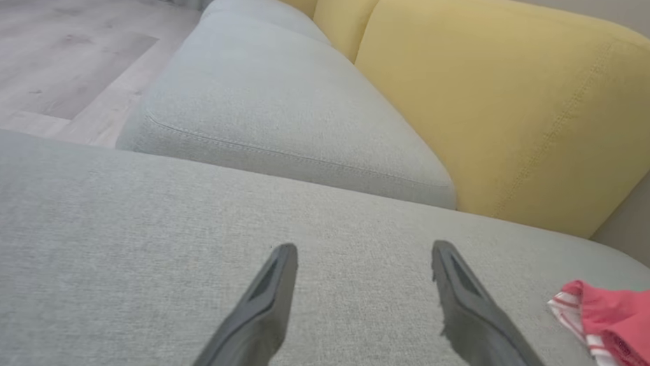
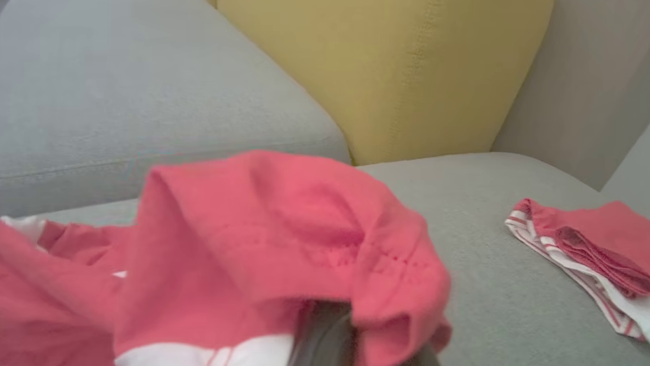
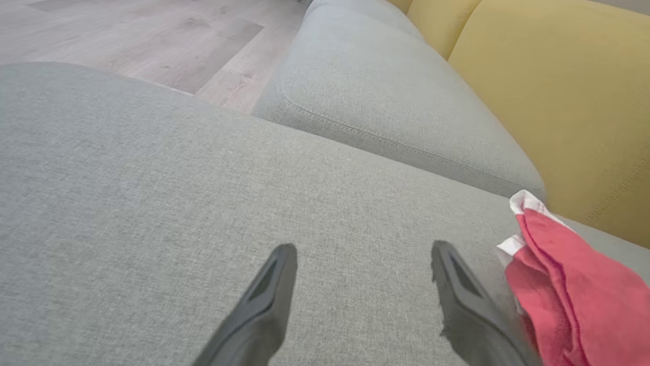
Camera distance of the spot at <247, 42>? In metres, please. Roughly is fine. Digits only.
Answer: 1.86
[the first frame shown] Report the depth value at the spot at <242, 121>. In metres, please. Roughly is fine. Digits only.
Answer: 0.52
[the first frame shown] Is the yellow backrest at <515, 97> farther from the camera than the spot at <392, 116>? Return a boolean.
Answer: false
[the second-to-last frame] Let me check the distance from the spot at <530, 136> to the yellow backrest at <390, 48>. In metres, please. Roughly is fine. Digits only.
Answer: 0.36
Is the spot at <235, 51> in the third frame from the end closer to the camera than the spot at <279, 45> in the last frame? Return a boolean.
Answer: true
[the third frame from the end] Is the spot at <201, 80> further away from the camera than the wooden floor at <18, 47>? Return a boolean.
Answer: false
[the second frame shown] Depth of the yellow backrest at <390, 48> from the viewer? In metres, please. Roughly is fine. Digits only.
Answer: 0.54
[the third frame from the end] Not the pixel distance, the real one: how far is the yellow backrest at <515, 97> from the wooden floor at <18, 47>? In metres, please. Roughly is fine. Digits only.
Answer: 1.73
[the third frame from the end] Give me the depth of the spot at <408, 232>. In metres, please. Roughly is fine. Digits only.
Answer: 0.33
